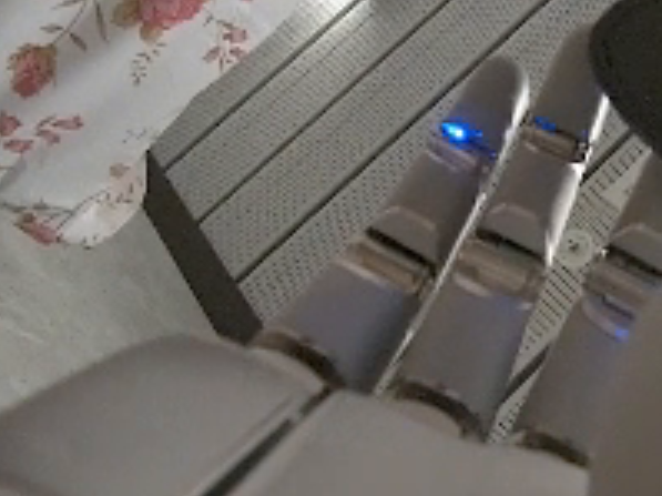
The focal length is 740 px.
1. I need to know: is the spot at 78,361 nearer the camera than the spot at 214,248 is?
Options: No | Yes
Yes
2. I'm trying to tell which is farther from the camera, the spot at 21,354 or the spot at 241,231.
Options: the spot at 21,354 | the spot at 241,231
the spot at 241,231
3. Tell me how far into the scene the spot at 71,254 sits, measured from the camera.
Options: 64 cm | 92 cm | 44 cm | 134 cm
134 cm
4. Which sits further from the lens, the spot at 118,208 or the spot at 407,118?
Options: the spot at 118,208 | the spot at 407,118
the spot at 407,118
